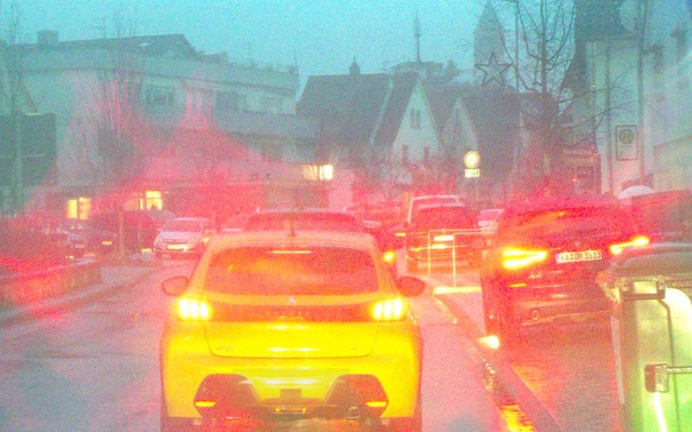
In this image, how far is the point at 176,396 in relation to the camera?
14.2m

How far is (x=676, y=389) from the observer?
418 inches

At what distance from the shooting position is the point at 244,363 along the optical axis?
14.1m

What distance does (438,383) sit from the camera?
564 inches

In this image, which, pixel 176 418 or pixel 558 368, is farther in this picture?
pixel 558 368

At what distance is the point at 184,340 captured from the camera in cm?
1428

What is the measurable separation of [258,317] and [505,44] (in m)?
16.8

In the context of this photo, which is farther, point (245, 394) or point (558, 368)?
point (558, 368)

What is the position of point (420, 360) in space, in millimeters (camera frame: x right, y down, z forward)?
(466, 902, 14286)

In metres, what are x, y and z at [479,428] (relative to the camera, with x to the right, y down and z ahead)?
(0.82, 1.30, 13.91)

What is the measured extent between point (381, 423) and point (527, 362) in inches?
379

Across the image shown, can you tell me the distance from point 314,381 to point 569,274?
11700mm

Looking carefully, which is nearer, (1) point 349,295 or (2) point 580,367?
(1) point 349,295

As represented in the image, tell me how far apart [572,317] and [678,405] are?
1499cm

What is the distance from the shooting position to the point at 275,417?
14058mm

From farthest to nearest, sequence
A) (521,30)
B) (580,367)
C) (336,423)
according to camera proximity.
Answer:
(521,30)
(580,367)
(336,423)

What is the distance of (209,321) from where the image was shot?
14.3 metres

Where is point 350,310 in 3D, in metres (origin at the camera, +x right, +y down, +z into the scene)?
(0.03, 0.58, 14.18)

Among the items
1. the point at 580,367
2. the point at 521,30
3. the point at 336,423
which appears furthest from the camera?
the point at 521,30

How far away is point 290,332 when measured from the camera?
1412 cm

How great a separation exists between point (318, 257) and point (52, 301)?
24.1 meters

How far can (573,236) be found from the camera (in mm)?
25416

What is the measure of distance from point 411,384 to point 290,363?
0.77 metres
